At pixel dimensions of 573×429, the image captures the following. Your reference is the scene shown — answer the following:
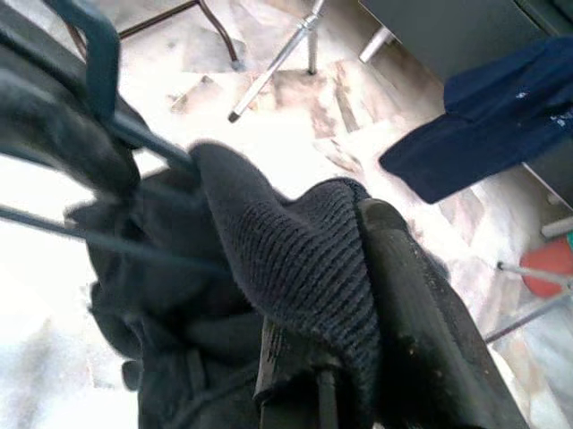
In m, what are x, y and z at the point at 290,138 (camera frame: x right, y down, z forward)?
(0.007, -0.234, 1.196)

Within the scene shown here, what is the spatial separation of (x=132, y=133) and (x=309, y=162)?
3.552 ft

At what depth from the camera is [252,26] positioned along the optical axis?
1.330 m

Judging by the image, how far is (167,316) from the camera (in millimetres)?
162

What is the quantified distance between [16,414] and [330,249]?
3.010ft

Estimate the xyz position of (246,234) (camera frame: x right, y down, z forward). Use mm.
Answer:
(-7, 4, 66)

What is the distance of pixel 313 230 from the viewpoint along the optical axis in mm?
63

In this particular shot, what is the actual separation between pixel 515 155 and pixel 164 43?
1074 mm

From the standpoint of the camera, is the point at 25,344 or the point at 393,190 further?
the point at 393,190

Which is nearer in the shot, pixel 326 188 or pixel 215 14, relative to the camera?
pixel 326 188

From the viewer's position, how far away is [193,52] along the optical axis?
45.90 inches

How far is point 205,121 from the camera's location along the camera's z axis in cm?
108.3

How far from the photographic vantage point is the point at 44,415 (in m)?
0.718

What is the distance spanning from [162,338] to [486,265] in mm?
1429

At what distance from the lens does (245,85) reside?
120.3cm

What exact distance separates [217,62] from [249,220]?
1.246 m

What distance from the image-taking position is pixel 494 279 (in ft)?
4.378

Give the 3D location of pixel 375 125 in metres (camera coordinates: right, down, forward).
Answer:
(0.333, -0.322, 1.398)

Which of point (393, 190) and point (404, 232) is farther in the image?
point (393, 190)

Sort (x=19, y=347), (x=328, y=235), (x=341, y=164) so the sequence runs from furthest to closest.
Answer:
(x=341, y=164)
(x=19, y=347)
(x=328, y=235)

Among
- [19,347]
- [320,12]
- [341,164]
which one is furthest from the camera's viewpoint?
[341,164]

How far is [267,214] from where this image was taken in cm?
6.7

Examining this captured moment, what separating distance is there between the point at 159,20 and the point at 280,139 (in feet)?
1.570
